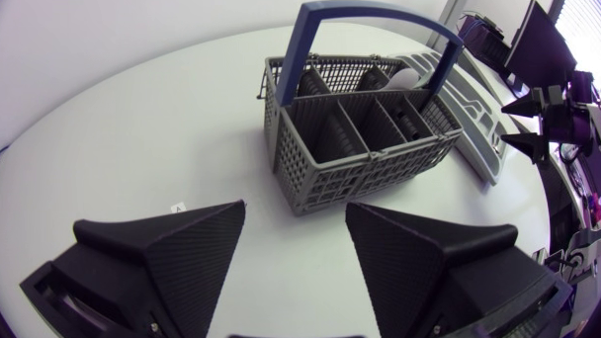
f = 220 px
**Question:** Looking at this photo, would you say point (290, 151) is nearer to the camera than point (151, 94)? (yes/no)
**Answer:** yes

**Question:** Looking at this photo, would you say the desk at (136, 118) is nearer to the camera than point (326, 37)? (yes/no)
**Answer:** yes

**Question:** Looking at this photo, would you say point (228, 231) is nearer to the camera than point (340, 171)? (yes/no)
**Answer:** yes

**Question:** What depth does the camera see point (237, 268) at, in cm?
**Answer:** around 22.0 cm

**Question:** Estimate the distance that separates point (326, 37) and the desk at (136, 118). (Unit: cm)
**Answer:** around 50.4 cm

**Question:** How much distance separates the camera from point (308, 331), in cm?
**Answer:** around 19.4 cm

